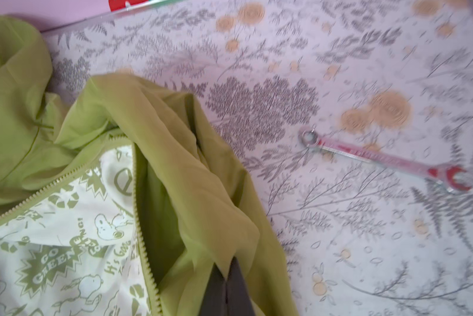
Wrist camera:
fingertips—the pink-handled wrench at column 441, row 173 distance? Report lengths in m. Answer: 0.256 metres
Hey, is the zipper teeth at column 63, row 177 within 0.09 metres of your fingertips right now? (Y/N) Answer: N
